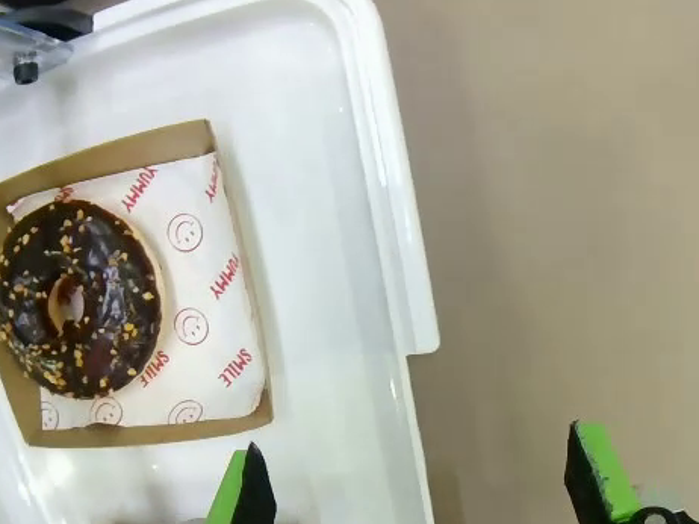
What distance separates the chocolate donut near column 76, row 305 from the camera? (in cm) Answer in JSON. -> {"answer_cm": 23.8}
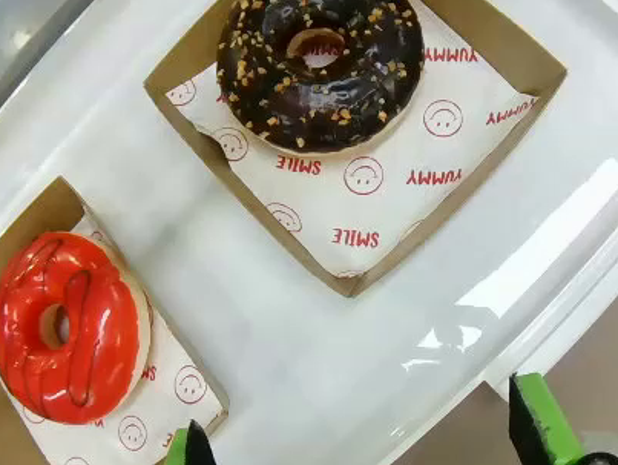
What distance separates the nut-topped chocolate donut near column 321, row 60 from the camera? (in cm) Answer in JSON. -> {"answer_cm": 24.2}
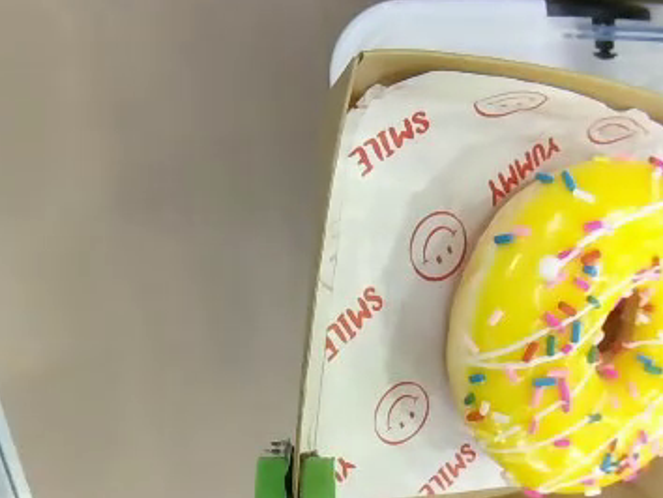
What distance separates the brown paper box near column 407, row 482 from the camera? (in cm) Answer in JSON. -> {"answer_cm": 18.4}
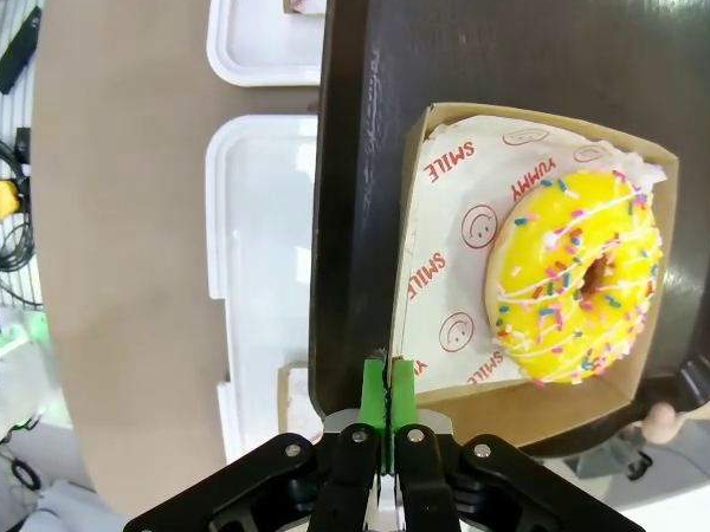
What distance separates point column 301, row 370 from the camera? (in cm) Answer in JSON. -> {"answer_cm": 45.3}
